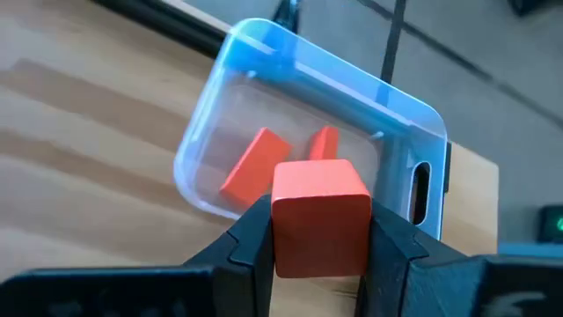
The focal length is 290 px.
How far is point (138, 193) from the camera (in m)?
0.224
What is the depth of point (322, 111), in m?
0.300
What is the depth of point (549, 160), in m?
1.947
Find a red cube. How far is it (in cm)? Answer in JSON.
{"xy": [318, 198], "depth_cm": 8.4}
